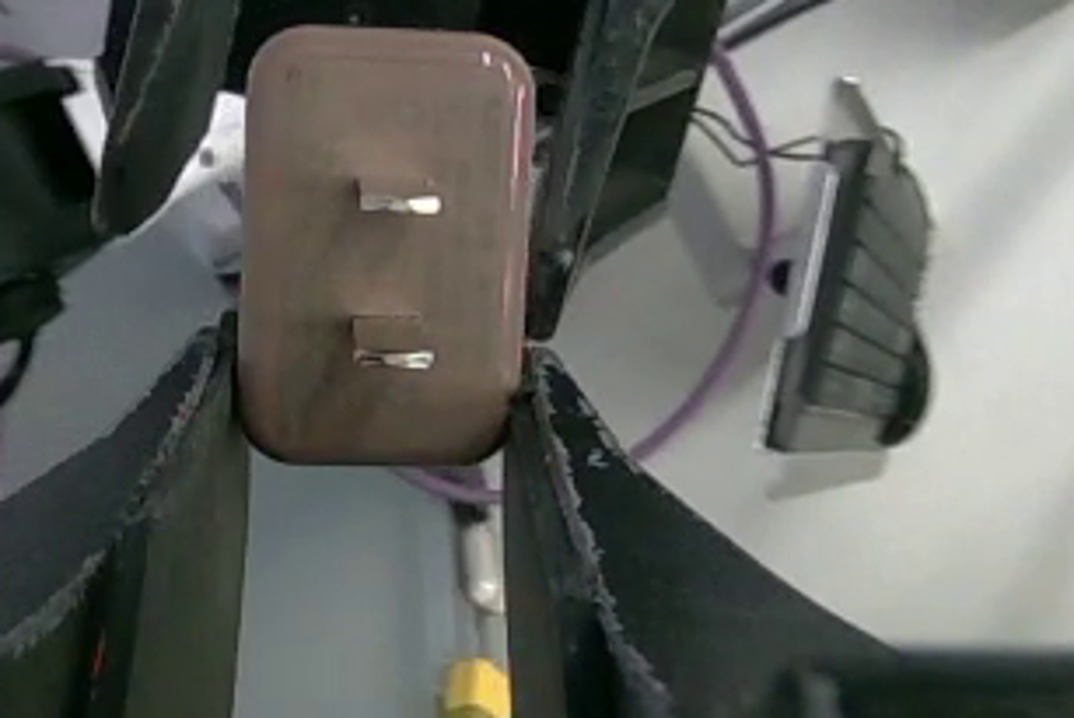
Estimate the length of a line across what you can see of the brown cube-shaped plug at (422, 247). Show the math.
Real span ≈ 2.6 cm
Edges: (247, 244), (527, 250)
Span in the image = sqrt((527 - 247)^2 + (250 - 244)^2) = 280 px
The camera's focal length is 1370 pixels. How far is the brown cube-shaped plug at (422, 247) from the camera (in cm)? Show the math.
Distance from the camera = focal length * real span / span in the image = 1370 * 2.6 / 280 = 12.7 cm
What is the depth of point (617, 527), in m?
0.09
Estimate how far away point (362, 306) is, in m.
0.13
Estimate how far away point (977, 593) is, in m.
0.79
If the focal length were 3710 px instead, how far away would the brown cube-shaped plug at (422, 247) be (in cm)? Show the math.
Distance from the camera = focal length * real span / span in the image = 3710 * 2.6 / 280 = 34.5 cm
